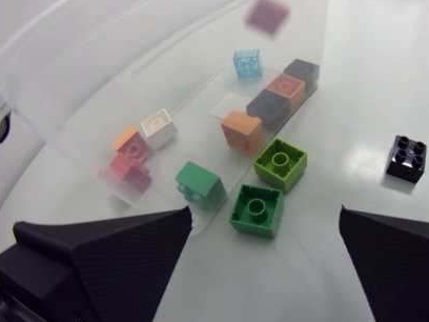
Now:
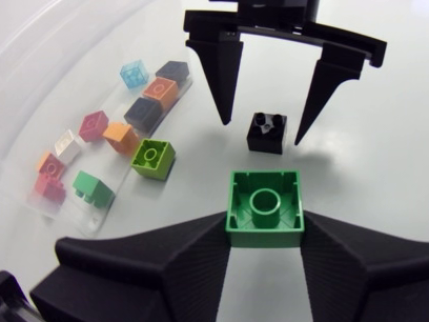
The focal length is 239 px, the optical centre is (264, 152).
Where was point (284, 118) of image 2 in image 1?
[424, 147]
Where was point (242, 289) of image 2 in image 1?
[367, 320]
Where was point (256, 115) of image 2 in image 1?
[398, 138]
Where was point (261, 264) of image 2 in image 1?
hidden
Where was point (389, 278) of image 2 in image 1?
on the gripper
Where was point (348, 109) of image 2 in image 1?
out of view
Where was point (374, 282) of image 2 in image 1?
on the gripper
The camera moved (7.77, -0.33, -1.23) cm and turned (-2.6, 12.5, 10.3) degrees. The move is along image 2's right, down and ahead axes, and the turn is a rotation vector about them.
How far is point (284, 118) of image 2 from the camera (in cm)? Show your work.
In image 1: (424, 147)
Lens distortion: too large to triangulate
Depth by eye: about 21.9 cm
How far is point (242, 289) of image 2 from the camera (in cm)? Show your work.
In image 1: (367, 320)
Lens distortion: too large to triangulate
Depth by eye: about 15.5 cm
